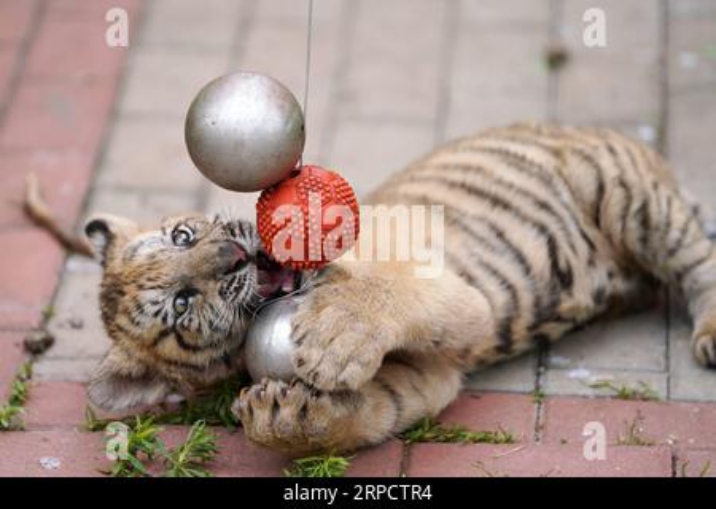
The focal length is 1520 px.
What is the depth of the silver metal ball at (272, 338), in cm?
423.8
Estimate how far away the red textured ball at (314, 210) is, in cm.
401.6
